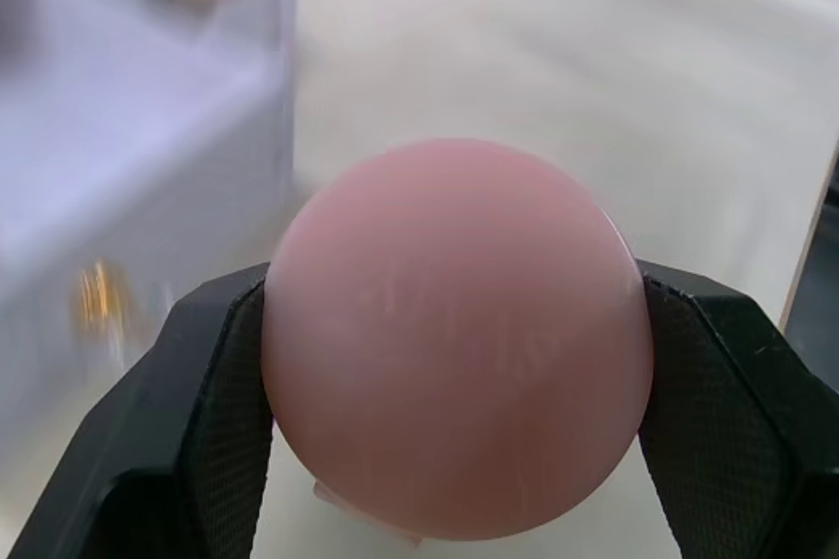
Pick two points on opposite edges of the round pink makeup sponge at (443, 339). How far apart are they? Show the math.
Physical size: about 5.1 cm
Edge pixels: (263, 339), (649, 339)
Size in the image = 649 - 263 = 386 px
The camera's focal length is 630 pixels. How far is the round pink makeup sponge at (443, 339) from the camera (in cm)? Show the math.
Depth = focal length * physical size / size in the image = 630 * 5.1 / 386 = 8.3 cm
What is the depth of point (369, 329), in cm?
7.7
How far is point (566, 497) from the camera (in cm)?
7.6
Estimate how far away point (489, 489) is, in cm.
7.5
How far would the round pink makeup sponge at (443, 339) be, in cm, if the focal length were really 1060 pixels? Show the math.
Depth = focal length * physical size / size in the image = 1060 * 5.1 / 386 = 14.0 cm
